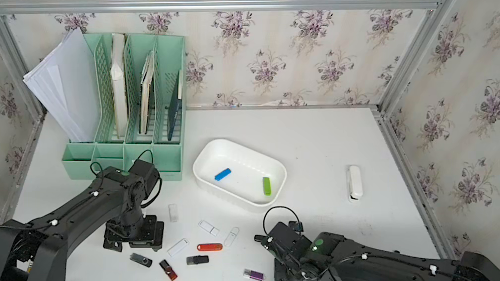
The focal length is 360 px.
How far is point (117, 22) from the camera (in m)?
1.033
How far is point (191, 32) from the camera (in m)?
1.069
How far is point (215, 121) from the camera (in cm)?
122.9
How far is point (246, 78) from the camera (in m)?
1.188
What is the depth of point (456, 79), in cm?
95.6
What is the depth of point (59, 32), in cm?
103.5
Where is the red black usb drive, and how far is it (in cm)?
(166, 267), 87.7 cm
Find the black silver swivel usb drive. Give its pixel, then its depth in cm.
(146, 261), 88.7 cm
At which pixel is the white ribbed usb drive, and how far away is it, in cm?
(209, 228), 94.7 cm
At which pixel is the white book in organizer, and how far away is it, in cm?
(117, 71), 94.7 cm
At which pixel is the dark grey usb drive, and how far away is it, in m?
(195, 260), 0.897 m
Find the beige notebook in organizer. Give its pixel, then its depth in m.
(146, 74), 1.023 m
